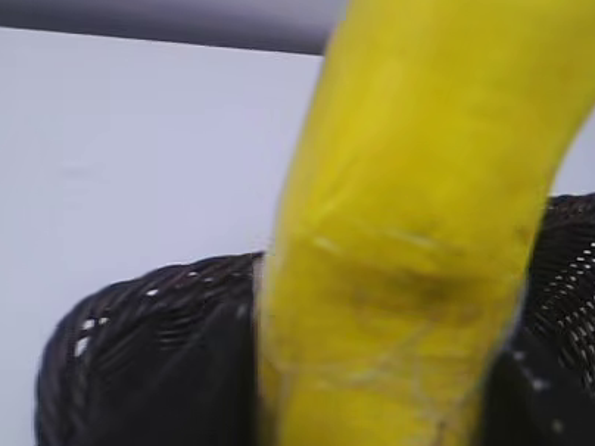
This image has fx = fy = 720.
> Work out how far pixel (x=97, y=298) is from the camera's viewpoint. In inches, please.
Around 10.0 in.
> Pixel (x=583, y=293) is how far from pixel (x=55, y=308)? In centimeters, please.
Approximately 23.2 cm.
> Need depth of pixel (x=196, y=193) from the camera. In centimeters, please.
It's roughly 35.8 cm from the lens.
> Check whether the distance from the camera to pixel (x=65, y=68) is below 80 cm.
Yep
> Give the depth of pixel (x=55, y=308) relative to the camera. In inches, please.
Roughly 12.6 in from the viewpoint.
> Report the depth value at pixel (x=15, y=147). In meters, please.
Close to 0.341 m.
